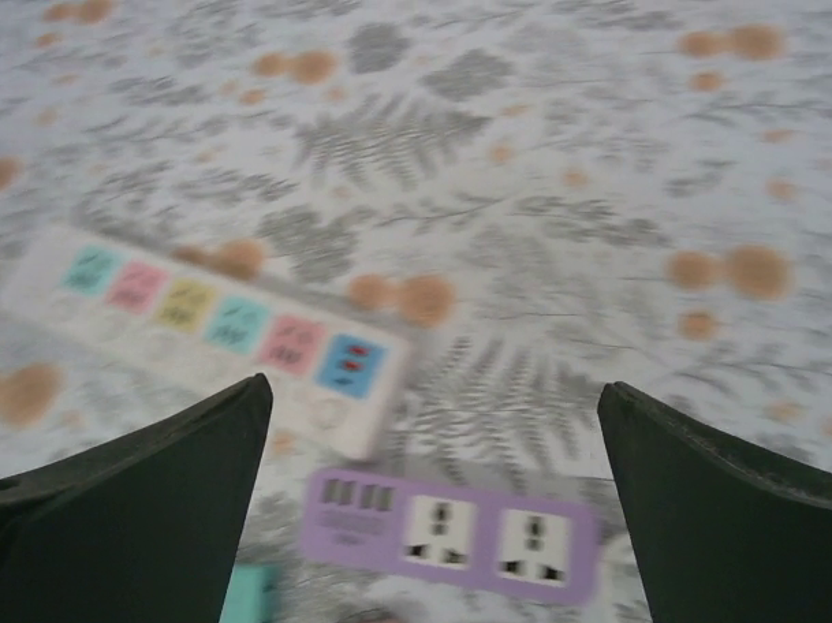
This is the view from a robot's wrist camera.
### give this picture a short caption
a gripper hovers over a white strip and a purple socket block on a leafy print.

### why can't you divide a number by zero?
because no number times zero can give back a nonzero number, and for zero itself any number would work, so there's no single answer.

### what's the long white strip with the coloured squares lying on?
a white cloth with leaf and dot patterns

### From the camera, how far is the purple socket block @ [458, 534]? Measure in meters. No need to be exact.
Approximately 0.28 meters.

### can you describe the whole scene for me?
a slightly blurry view looks down at a pale surface printed with grey leaves and orange dots. a long white strip with a row of coloured squares and a purple block with two socket-like faces lie on it, and part of a teal object shows at the bottom. two dark gripper fingers come in from the lower left and right.

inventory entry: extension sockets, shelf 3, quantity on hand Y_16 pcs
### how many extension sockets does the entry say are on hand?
Y_16 pcs

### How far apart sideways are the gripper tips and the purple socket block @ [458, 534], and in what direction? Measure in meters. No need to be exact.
0.01 meters to the right to line up with the purple socket block @ [458, 534].

